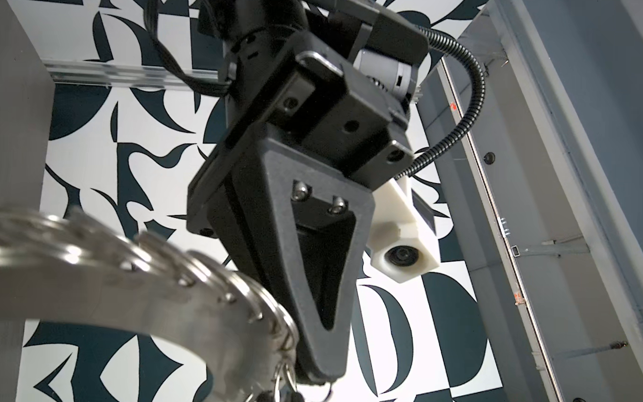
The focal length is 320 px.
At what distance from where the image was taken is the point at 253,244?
0.12 metres

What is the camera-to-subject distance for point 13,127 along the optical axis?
461 mm

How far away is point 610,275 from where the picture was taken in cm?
198.3

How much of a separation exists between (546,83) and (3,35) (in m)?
2.74

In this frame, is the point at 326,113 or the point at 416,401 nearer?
the point at 326,113

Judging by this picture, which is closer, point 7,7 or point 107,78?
point 7,7

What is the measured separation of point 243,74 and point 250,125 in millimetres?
42

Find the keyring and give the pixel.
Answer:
[101, 284]

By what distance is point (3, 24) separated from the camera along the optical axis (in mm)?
455

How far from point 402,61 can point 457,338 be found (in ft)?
2.36

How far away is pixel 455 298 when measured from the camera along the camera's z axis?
0.81 metres

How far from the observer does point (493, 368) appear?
767mm

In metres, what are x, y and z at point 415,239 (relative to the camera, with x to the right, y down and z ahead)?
(0.051, 0.021, 0.187)

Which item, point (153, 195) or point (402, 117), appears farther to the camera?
point (153, 195)

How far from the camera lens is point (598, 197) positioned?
2.08 meters

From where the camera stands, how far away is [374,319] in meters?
0.71

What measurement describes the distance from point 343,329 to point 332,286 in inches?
0.67

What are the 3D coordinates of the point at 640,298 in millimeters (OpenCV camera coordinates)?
(1689, 505, 1917)
